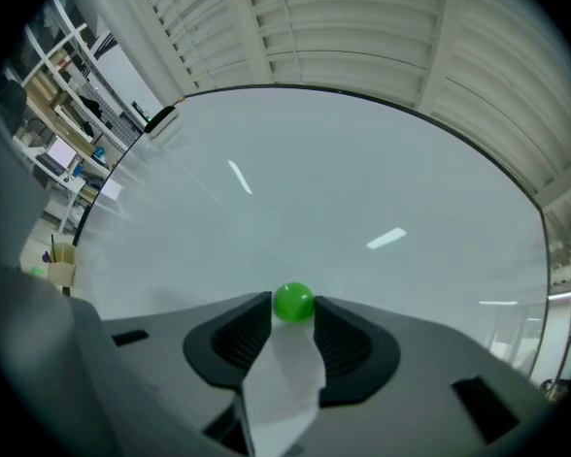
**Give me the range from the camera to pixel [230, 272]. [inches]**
5.2

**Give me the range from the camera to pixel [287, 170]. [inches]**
6.3

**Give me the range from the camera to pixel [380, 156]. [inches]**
5.8

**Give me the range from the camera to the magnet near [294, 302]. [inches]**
4.1

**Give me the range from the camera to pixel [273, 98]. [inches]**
9.3

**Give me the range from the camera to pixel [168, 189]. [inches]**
7.6

